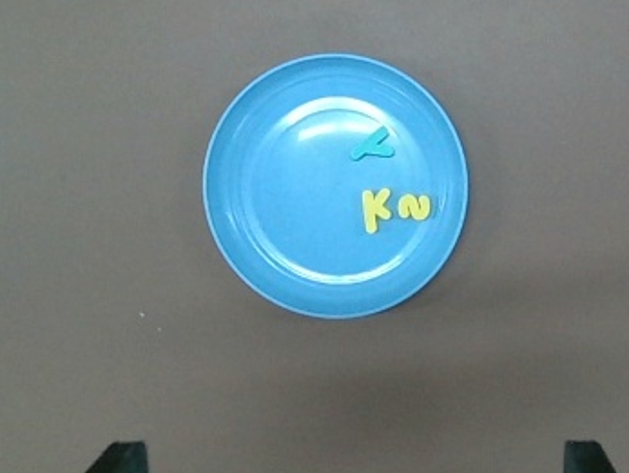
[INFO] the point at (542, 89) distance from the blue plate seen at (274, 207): 0.224 meters
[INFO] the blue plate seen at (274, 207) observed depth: 0.548 meters
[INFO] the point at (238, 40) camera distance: 0.544 meters
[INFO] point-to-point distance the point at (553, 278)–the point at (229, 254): 0.249 meters
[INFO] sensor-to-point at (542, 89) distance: 0.513 meters
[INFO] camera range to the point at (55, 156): 0.579 meters
